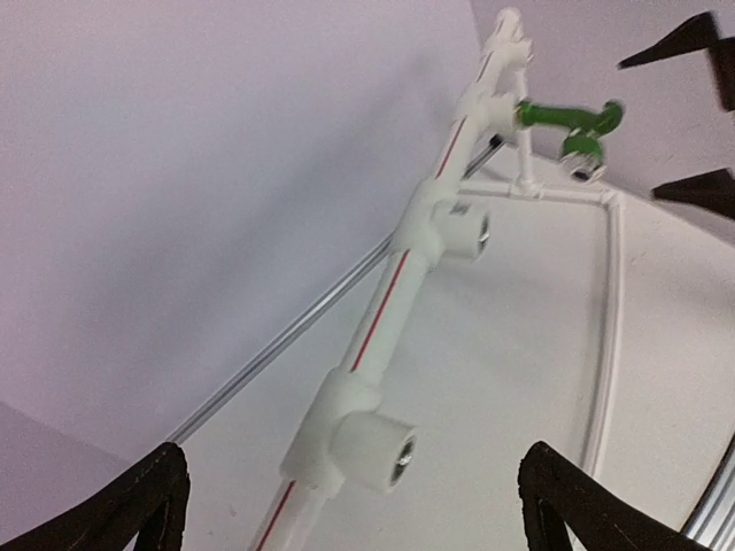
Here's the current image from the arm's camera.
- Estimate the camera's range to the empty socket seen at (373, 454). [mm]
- 168 millimetres.
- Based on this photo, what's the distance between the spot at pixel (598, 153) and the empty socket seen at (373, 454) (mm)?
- 271 millimetres.
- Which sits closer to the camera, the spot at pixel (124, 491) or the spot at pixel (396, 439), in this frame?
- The spot at pixel (124, 491).
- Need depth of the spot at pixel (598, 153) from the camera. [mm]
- 261 millimetres.
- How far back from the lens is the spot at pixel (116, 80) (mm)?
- 389 millimetres.
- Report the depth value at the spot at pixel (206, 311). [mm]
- 638 millimetres.
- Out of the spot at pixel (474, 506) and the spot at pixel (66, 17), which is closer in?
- The spot at pixel (66, 17).
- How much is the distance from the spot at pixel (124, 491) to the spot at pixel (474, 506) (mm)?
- 515 millimetres.
